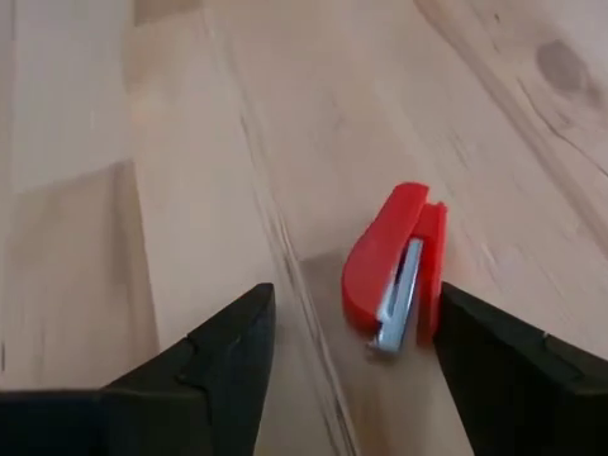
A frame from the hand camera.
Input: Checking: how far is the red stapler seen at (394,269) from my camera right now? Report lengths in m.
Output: ~0.104 metres.
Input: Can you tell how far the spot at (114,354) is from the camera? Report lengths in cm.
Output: ~11.8 centimetres.
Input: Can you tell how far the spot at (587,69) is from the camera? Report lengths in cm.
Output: ~14.1 centimetres.
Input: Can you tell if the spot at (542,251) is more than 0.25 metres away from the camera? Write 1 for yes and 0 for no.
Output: 0
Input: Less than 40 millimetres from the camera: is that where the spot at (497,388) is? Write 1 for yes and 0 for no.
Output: 0
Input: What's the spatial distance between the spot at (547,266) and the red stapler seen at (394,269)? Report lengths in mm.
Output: ~46 millimetres.
